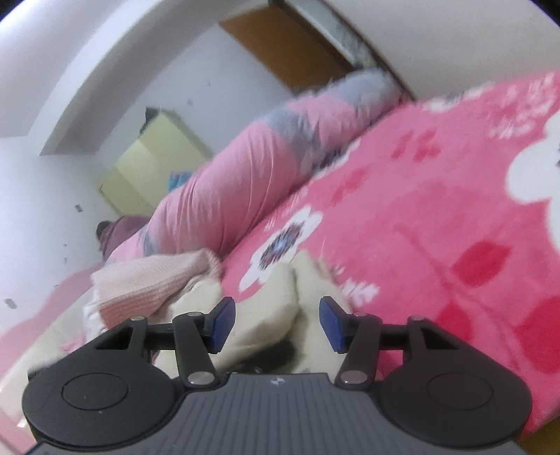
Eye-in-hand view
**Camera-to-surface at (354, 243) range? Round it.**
Approx. 33 cm

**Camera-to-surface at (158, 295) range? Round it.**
Approx. 62 cm

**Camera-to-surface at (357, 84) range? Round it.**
Approx. 80 cm

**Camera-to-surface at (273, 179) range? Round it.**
Approx. 79 cm

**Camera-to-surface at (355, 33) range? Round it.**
Approx. 146 cm

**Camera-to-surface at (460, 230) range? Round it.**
Approx. 19 cm

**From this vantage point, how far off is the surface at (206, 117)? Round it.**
Approx. 236 cm

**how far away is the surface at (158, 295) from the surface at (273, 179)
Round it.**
Approx. 48 cm

